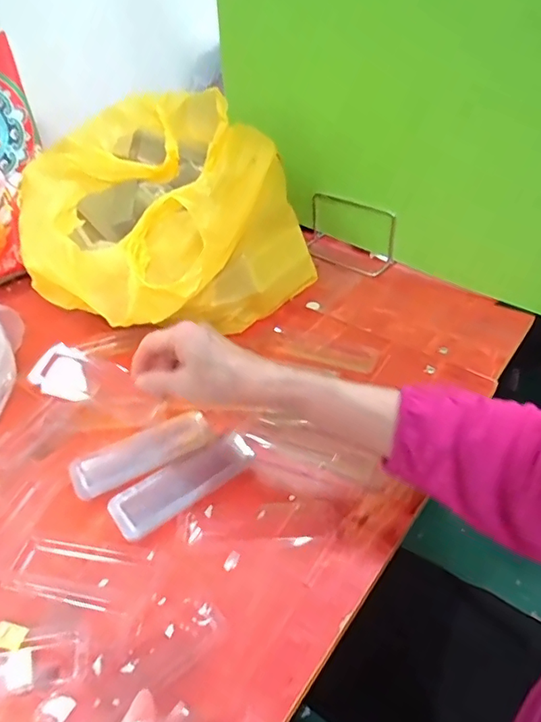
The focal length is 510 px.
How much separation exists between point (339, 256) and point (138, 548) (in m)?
0.576

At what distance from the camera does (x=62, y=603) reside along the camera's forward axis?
16.14 inches

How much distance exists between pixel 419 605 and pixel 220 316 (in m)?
0.412

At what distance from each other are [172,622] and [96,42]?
52.43 inches

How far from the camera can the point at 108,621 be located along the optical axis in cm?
40.1

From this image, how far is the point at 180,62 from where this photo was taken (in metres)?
1.242

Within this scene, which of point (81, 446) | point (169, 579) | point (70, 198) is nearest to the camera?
point (169, 579)

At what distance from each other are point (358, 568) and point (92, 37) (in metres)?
1.336

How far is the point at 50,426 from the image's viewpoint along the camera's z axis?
567 mm

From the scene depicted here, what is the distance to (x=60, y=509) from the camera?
0.474 metres

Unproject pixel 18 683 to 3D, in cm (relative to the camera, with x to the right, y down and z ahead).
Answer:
(-18.1, 23.1, 36.8)

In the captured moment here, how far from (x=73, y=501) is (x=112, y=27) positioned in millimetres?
1170

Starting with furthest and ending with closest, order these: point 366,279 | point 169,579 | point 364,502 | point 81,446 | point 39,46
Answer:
point 39,46 > point 366,279 > point 81,446 > point 364,502 > point 169,579

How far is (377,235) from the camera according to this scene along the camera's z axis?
0.779m

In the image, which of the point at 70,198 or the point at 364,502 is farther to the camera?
the point at 70,198

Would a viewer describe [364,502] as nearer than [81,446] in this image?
Yes

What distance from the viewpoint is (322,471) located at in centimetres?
50.8

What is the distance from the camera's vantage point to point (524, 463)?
372mm

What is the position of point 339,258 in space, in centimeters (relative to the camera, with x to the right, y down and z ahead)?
(11.5, -17.0, 85.4)

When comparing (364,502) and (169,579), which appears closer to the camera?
(169,579)

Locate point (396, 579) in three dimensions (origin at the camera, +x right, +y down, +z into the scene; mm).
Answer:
(146, 251, 590)

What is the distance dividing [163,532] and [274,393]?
16.2 cm

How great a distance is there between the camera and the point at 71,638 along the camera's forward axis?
15.38 inches
